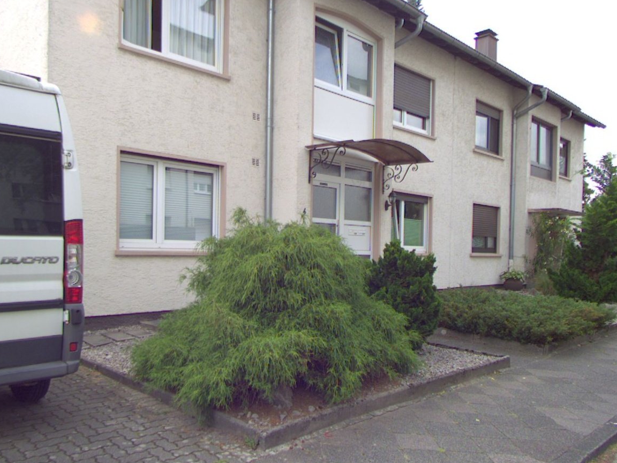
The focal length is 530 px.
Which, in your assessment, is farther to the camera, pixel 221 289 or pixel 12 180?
pixel 221 289

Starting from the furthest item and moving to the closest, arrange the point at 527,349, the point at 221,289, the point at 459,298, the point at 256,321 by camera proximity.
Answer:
the point at 459,298 → the point at 527,349 → the point at 221,289 → the point at 256,321

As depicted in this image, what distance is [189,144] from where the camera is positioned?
8044 millimetres

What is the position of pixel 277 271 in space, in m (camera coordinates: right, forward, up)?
(-0.28, 4.55, -0.34)

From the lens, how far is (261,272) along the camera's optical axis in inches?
175

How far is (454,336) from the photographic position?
331 inches

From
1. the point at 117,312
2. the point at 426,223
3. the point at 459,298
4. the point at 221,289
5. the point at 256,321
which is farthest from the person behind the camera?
the point at 426,223

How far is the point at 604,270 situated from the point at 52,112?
1257cm

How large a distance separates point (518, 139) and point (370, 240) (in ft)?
28.4

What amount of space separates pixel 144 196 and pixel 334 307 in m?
4.34

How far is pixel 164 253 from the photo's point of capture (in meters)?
7.66

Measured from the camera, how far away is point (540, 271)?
16570 millimetres

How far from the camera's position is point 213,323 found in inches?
169

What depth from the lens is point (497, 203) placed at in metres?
16.2

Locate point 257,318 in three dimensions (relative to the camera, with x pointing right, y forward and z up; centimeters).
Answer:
(-43, 441, -70)

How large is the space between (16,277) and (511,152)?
51.8ft

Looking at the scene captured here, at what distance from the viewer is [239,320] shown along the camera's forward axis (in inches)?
164

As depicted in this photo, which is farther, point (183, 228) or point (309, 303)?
point (183, 228)

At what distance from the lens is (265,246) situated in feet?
15.4

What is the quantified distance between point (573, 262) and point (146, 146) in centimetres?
1087

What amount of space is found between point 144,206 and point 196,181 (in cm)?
103

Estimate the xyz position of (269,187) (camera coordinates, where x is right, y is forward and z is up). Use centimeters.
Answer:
(-69, 909, 72)

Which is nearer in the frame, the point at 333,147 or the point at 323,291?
the point at 323,291
